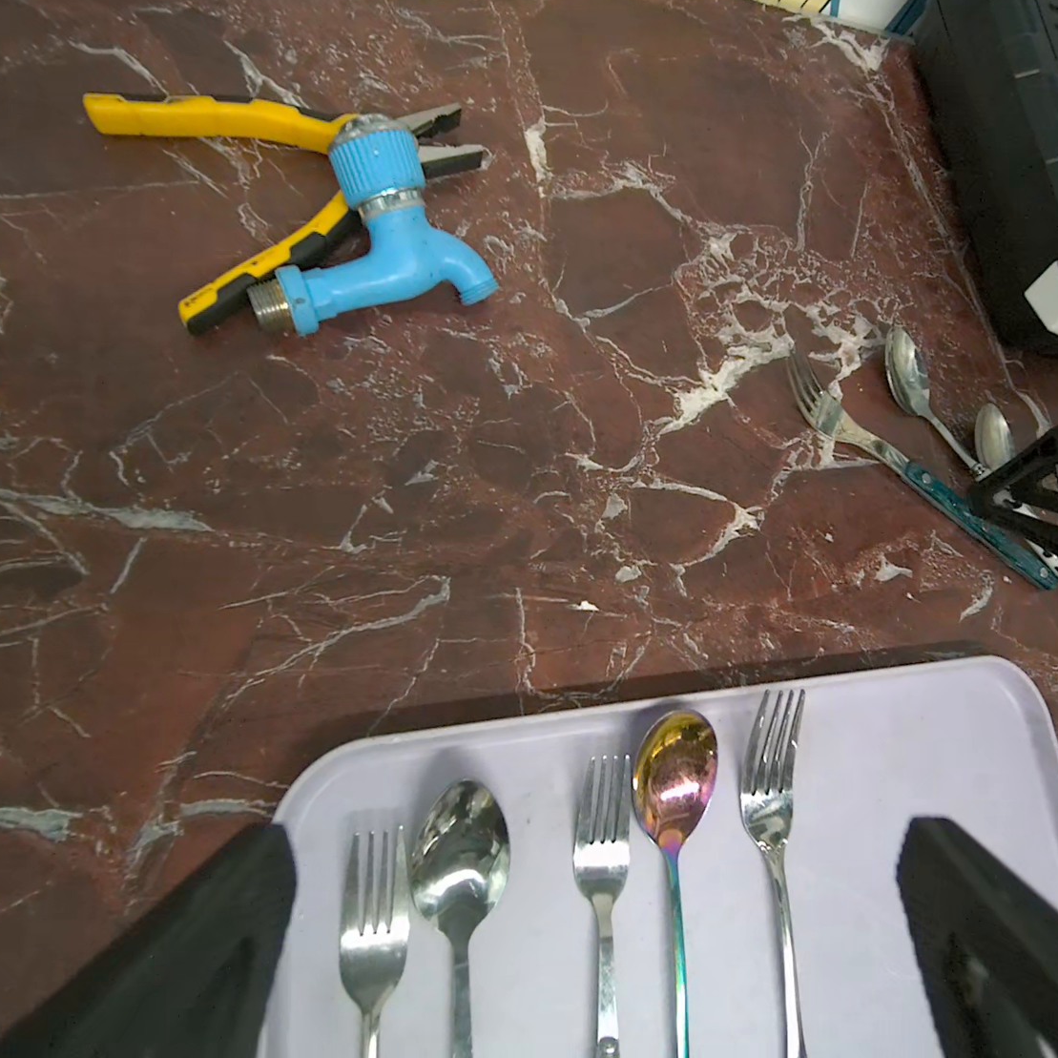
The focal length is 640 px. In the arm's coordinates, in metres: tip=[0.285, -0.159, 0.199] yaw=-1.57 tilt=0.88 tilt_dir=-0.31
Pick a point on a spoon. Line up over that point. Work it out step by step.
Spoon: pixel (460, 853)
Spot straight below the gripper: (440, 778)
Gap right in the image ≈ 0.006 m
Gap up in the image ≈ -0.023 m
Image right, in the arm's axes = (cos(yaw), sin(yaw)) = (cos(-1.57), sin(-1.57)) = (0.001, -1.000)
Image up, in the arm's axes = (-sin(yaw), cos(yaw)) = (1.000, 0.001)
Move = gap right × image right + gap up × image up = 0.006 × (0.001, -1.000) + (-0.023) × (1.000, 0.001) = (-0.023, -0.006) m
New position = tip + move = (0.285, -0.159) + (-0.023, -0.006) = (0.262, -0.165) m
Length of the move = √((-0.023)² + (-0.006)²) = 0.024 m
Lined up before the move (within 0.02 m)? 0.024 ≥ 0.02, so no
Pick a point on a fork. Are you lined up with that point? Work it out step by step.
Fork: pixel (822, 411)
Spot straight below the gripper: (440, 778)
Gap right in the image ≈ 0.205 m
Gap up in the image ≈ 0.180 m
Image right, in the arm's axes = (cos(yaw), sin(yaw)) = (cos(-1.57), sin(-1.57)) = (0.001, -1.000)
Image up, in the arm's axes = (-sin(yaw), cos(yaw)) = (1.000, 0.001)
Move = gap right × image right + gap up × image up = 0.205 × (0.001, -1.000) + 0.180 × (1.000, 0.001) = (0.180, -0.205) m
New position = tip + move = (0.285, -0.159) + (0.180, -0.205) = (0.465, -0.364) m
Length of the move = √(0.180² + (-0.205)²) = 0.273 m
Lined up (within 0.02 m)? 0.273 ≥ 0.02, so no
